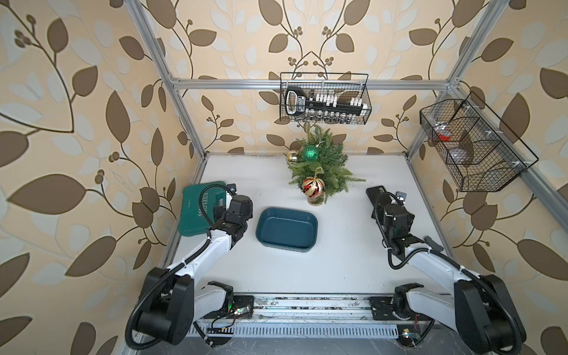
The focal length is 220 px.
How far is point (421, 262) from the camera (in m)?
0.57
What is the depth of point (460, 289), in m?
0.43
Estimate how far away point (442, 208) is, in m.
1.02
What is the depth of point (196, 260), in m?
0.49
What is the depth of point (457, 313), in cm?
44.9
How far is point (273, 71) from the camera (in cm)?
91.6
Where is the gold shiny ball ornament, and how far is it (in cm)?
(293, 156), 79.9 cm
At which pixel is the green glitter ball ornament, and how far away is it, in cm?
(311, 153), 71.8 cm
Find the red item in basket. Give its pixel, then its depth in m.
(444, 135), 0.827 m
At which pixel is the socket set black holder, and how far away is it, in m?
(296, 103), 0.868 m
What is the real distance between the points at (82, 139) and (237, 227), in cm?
46.7
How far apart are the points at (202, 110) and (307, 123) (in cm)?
52.3
